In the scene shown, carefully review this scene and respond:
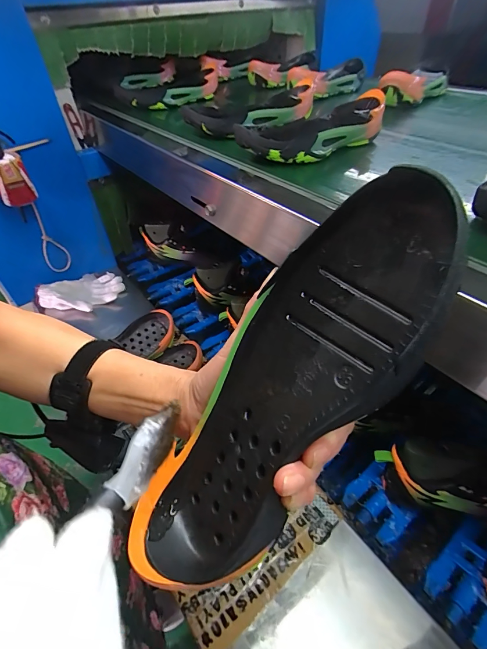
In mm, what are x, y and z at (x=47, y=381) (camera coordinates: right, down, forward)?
(-164, 47, 280)

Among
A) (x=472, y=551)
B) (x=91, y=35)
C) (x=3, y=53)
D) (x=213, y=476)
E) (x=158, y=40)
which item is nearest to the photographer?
(x=213, y=476)

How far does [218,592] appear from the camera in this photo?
0.425m

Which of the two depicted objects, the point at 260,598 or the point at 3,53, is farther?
the point at 3,53

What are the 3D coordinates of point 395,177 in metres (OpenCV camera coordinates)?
(0.070, -0.068, 0.155)

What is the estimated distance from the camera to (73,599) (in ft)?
0.411

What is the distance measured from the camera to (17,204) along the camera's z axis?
700 millimetres

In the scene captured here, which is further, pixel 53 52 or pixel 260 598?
pixel 53 52

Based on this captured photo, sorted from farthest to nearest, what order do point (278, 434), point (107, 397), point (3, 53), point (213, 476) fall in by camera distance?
1. point (3, 53)
2. point (107, 397)
3. point (213, 476)
4. point (278, 434)

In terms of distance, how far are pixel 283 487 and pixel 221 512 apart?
0.211ft

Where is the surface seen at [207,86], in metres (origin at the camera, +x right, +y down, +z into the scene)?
(-0.081, -0.541, 0.762)

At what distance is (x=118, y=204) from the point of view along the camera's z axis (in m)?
0.895

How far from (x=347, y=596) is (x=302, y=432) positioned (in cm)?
89.8

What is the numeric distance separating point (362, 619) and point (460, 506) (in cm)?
51.1

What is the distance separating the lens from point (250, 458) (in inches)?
7.99

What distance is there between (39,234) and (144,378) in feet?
2.321

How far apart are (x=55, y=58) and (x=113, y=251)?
0.431 m

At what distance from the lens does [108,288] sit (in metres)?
0.871

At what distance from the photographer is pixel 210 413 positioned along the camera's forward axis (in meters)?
0.227

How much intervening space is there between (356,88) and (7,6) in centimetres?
69.0

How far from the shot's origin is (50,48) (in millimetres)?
673

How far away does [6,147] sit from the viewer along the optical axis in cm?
68.4

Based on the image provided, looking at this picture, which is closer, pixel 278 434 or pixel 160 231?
pixel 278 434
